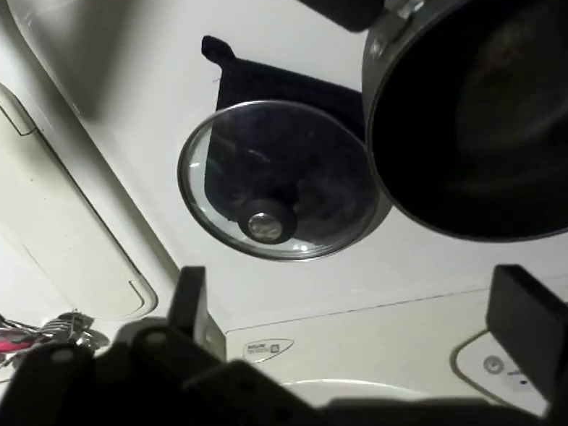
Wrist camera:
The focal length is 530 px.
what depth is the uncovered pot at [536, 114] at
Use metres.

0.438 m

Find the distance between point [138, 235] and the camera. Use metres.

0.553 m

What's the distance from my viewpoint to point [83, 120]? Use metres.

0.469 m

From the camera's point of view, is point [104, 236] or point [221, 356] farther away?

Point [221, 356]

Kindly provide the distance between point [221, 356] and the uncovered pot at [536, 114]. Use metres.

0.439 m

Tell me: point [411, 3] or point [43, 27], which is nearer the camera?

Point [411, 3]

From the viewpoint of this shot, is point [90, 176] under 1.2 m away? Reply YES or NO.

YES

